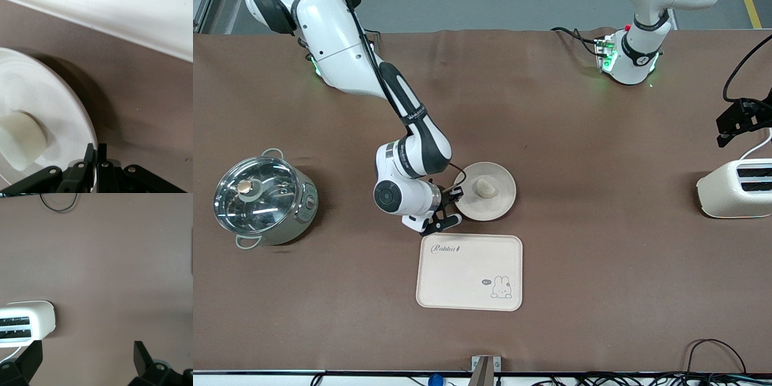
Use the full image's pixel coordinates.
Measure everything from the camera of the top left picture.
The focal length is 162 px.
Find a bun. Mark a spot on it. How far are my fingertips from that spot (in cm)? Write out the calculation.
Where the fingertips would meet: pixel (97, 152), depth ≈ 16.4 cm
Bun: pixel (15, 140), depth ≈ 16.6 cm
Forward = object depth − fingertip depth = 16.6 − 16.4 = 0.2 cm
Right of the fingertips ≈ -8.5 cm
Down from the fingertips ≈ -1.1 cm
Straight-line distance = √(forward² + right² + down²) = √(0.2² + (-8.5)² + (-1.1)²) = 8.6 cm
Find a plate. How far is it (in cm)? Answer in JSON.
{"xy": [36, 85], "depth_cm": 16.8}
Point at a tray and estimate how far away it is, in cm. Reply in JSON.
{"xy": [148, 18], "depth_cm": 12.0}
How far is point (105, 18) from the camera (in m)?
0.132
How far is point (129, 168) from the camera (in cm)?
11.1
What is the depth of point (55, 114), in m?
0.173
